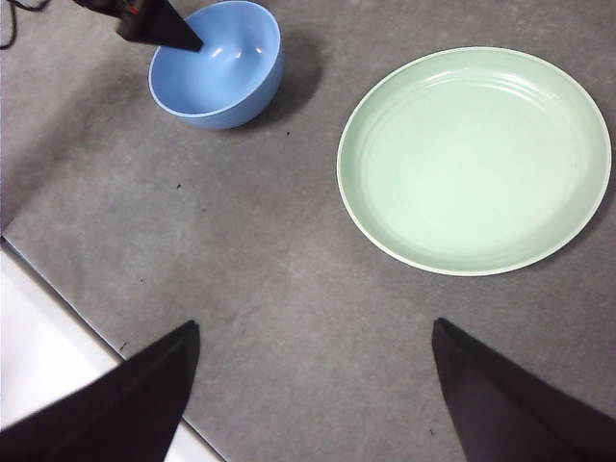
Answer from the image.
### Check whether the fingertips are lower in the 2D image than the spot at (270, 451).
No.

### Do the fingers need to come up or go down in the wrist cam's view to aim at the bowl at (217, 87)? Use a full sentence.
In the camera picture, the vertical way to aim at the bowl at (217, 87) is up.

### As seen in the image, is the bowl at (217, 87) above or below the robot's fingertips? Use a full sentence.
In the image, the bowl at (217, 87) is above the robot's fingertips.

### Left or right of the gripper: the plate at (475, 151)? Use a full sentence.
The plate at (475, 151) is positioned to the gripper's right.

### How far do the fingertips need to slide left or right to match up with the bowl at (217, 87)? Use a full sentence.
Relative to the jaws, the side-to-side position of the bowl at (217, 87) is 105 mm to the left.

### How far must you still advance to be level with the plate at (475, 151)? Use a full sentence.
Measured along the approach axis, the fingertips are short of the plate at (475, 151) by 252 mm.

